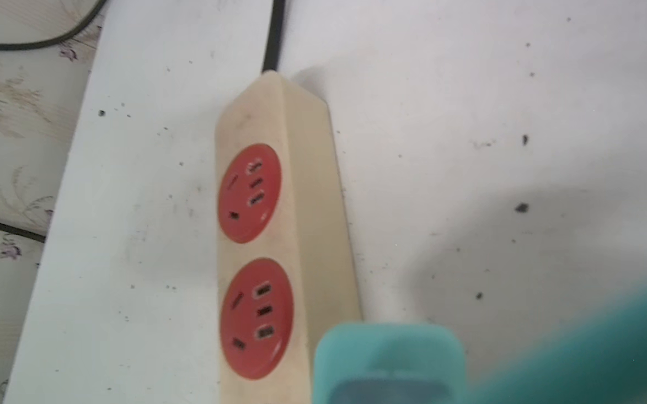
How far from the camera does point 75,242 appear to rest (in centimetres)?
37.4

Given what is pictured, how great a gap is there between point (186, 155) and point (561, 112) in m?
0.229

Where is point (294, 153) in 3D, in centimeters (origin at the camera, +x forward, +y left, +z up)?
(14.5, 1.0, 1.7)

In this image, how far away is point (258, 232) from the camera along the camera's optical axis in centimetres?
14.2

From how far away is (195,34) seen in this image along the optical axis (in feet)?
0.998

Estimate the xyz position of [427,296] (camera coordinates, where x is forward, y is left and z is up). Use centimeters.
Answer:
(11.9, -3.5, -2.9)

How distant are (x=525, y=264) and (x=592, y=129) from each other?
40mm

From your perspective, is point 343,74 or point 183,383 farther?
point 183,383

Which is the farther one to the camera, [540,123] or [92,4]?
[92,4]

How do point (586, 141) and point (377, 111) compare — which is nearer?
point (586, 141)

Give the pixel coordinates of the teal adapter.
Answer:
(384, 357)

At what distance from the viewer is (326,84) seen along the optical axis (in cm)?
18.2

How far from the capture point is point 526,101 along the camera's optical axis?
0.365ft

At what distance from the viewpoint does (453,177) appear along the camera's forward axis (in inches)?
4.85

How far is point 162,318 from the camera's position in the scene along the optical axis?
23.6 centimetres

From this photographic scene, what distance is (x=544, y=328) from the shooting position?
93 mm

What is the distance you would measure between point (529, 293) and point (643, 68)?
6.6 cm

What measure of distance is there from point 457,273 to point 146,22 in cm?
39.2
